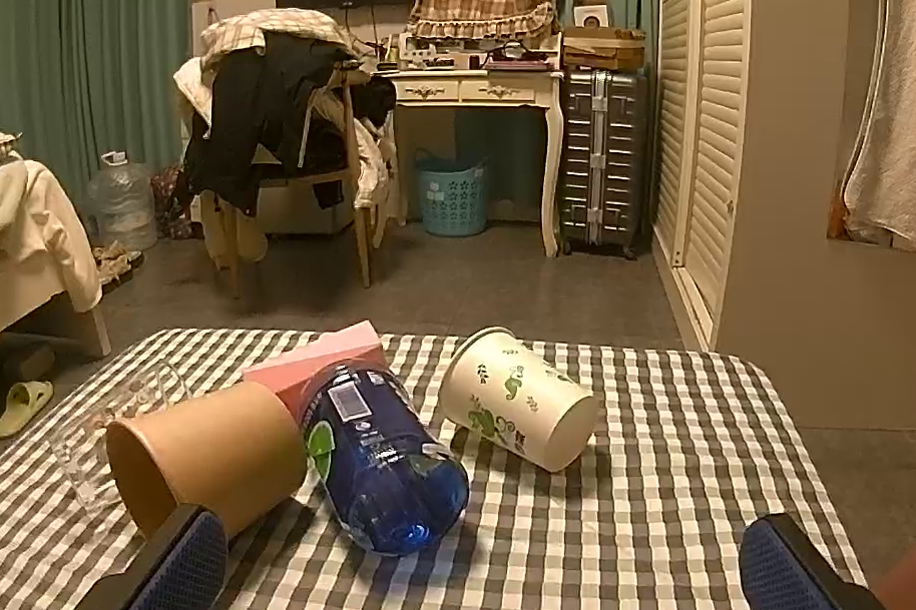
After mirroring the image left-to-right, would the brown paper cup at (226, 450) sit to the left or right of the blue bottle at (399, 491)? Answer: right
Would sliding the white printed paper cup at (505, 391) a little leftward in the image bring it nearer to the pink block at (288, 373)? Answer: yes
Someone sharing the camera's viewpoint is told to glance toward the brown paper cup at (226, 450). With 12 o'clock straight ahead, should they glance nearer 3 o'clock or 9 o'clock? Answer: 9 o'clock
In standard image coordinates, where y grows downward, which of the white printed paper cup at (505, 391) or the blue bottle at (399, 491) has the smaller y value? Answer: the white printed paper cup
